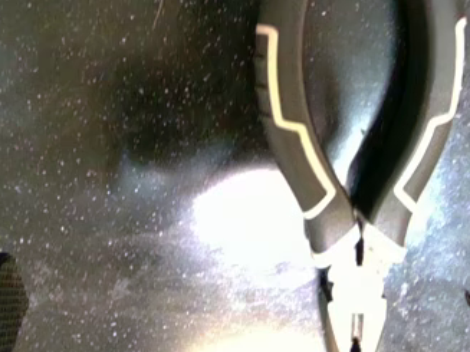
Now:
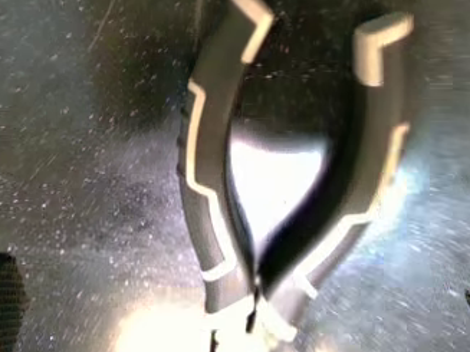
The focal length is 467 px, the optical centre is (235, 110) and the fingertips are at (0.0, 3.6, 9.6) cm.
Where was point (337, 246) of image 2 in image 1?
[426, 150]
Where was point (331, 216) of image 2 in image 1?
[416, 125]
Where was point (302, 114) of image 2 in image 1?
[361, 42]
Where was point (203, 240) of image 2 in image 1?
[300, 177]
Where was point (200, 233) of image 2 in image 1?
[296, 171]
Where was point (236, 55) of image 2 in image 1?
out of view
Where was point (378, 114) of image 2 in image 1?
[438, 11]
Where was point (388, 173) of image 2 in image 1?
[460, 68]
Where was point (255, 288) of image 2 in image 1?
[356, 218]
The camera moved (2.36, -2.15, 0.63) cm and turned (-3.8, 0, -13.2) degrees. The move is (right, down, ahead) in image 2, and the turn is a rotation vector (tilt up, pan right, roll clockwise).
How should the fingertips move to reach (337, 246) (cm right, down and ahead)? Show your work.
In image 1: (426, 150)
Lens distortion: small
Corrected for the turn = (426, 150) rotated by (3.8, 0, 13.2) degrees = (414, 161)
Disparity in y = 161 − 246 = -85 px
Pixels from centre = 161 − 110 = 51 px
Depth = (focal length × move down − pixels from centre × move ahead) / disparity = (467 × (-2.15) − 51 × 0.63) / (-85) = (-1004.05 − 32.13) / (-85) = -1036.18 / (-85) = 12.2 cm
Right of the camera = (x − centre x) × depth / focal length = (337 − 235) × 12.2 / 467 = 2.7 cm
Down from the camera = (y − centre y) × depth / focal length = (246 − 110) × 12.2 / 467 = 3.6 cm
Offset = (right, down, depth) − fingertips = (2.7, 3.6, 12.2) − (0.0, 3.6, 9.6) = (2.7, 0.0, 2.6) cm
Between the fingers? no
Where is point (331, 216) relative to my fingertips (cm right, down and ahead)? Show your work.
In image 1: (416, 125)
Lens distortion: small
Corrected for the turn = (416, 125) rotated by (3.8, 0, 13.2) degrees = (411, 135)
Disparity in y = 135 − 216 = -81 px
Pixels from centre = 135 − 110 = 25 px
Depth = (focal length × move down − pixels from centre × move ahead) / disparity = (467 × (-2.15) − 25 × 0.63) / (-81) = (-1004.05 − 15.75) / (-81) = -1019.8 / (-81) = 12.6 cm
Right of the camera = (x − centre x) × depth / focal length = (331 − 235) × 12.6 / 467 = 2.6 cm
Down from the camera = (y − centre y) × depth / focal length = (216 − 110) × 12.6 / 467 = 2.9 cm
Offset = (right, down, depth) − fingertips = (2.6, 2.9, 12.6) − (0.0, 3.6, 9.6) = (2.6, -0.7, 3.0) cm
Between the fingers? no
